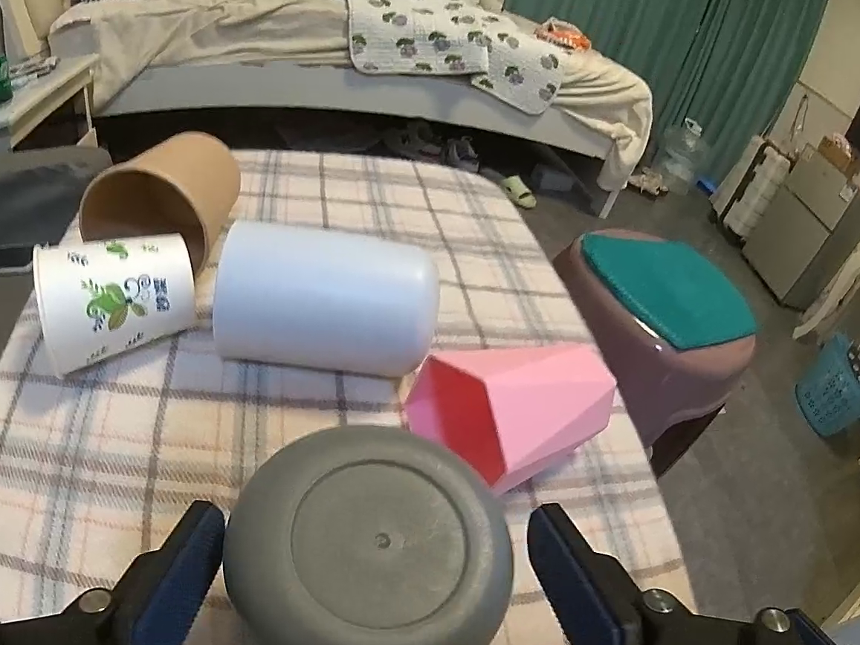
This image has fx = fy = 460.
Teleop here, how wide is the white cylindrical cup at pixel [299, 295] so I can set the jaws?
6.8 centimetres
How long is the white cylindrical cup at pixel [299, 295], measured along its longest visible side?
10.1 centimetres
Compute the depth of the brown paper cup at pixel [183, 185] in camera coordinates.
21.2 centimetres
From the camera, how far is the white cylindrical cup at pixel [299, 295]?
19.8 centimetres
